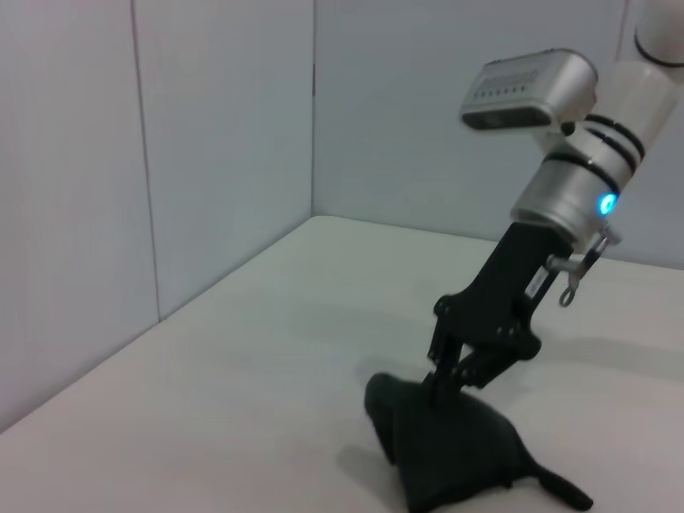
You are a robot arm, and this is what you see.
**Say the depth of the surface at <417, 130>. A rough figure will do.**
0.91 metres

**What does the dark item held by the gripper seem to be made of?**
Soft fabric

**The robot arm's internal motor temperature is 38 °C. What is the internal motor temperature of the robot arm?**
38 °C

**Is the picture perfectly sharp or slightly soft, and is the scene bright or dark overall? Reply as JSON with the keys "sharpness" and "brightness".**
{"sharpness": "slightly soft", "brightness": "bright"}

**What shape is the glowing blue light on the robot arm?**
The glowing blue light is roundish.

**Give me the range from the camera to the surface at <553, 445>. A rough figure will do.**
0.52 metres

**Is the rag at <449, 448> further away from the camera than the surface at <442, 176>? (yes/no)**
no

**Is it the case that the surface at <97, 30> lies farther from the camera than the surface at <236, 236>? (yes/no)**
no

